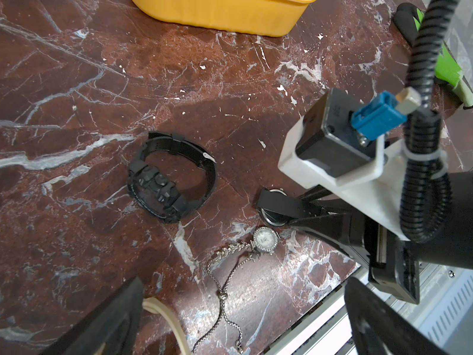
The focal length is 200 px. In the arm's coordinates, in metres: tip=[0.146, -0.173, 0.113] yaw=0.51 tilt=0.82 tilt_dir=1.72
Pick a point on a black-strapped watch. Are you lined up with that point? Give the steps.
Black-strapped watch: at (152, 189)
Where the gripper would land if lowered vertically: (206, 263)
Gap right in the picture ≈ -0.051 m
Gap up in the picture ≈ 0.055 m
Picture right, in the arm's axes = (cos(yaw), sin(yaw)) = (cos(0.51), sin(0.51)) = (0.873, 0.488)
Picture up, in the arm's axes = (-sin(yaw), cos(yaw)) = (-0.488, 0.873)
Move = gap right × picture right + gap up × picture up = -0.051 × (0.873, 0.488) + 0.055 × (-0.488, 0.873) = (-0.071, 0.023) m
Goal = tip + move = (0.146, -0.173) + (-0.071, 0.023) = (0.075, -0.150) m
Length of the move = √((-0.071)² + 0.023²) = 0.075 m
Lined up (within 0.02 m)? 0.075 ≥ 0.02, so no
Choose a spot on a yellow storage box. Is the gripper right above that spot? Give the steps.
Yellow storage box: at (265, 17)
Where the gripper would land if lowered vertically: (206, 263)
Gap right in the picture ≈ 0.054 m
Gap up in the picture ≈ 0.270 m
Picture right, in the arm's axes = (cos(yaw), sin(yaw)) = (cos(0.51), sin(0.51)) = (0.873, 0.488)
Picture up, in the arm's axes = (-sin(yaw), cos(yaw)) = (-0.488, 0.873)
Move = gap right × picture right + gap up × picture up = 0.054 × (0.873, 0.488) + 0.270 × (-0.488, 0.873) = (-0.085, 0.262) m
Goal = tip + move = (0.146, -0.173) + (-0.085, 0.262) = (0.061, 0.089) m
Length of the move = √((-0.085)² + 0.262²) = 0.275 m
Lined up (within 0.02 m)? 0.275 ≥ 0.02, so no
